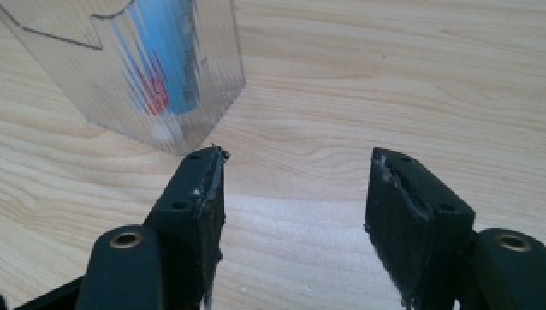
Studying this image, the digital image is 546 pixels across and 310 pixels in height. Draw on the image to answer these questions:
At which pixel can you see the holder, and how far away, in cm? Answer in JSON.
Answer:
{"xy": [76, 53], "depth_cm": 19.1}

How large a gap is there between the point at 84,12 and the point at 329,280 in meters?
0.231

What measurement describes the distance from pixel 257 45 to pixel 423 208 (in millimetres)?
252

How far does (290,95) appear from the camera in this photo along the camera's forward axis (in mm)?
264

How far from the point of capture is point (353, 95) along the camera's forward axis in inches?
10.11

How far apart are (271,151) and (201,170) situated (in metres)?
0.144

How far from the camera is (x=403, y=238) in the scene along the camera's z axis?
8.2cm

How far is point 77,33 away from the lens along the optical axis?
24.9 cm

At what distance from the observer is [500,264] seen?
2.44 inches

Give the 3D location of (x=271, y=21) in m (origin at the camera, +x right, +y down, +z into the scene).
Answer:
(-0.002, -0.114, 0.321)

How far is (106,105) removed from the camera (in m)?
0.230

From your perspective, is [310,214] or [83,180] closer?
[310,214]

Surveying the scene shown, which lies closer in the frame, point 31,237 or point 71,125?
point 31,237

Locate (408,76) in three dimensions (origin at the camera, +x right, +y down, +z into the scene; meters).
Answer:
(0.094, -0.055, 0.261)

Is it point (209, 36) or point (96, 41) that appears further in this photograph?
point (209, 36)

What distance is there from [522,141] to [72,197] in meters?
0.276

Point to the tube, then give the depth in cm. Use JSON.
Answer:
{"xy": [161, 43], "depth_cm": 18.0}

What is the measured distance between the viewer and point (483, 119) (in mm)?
231

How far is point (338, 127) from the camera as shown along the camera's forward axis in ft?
0.791
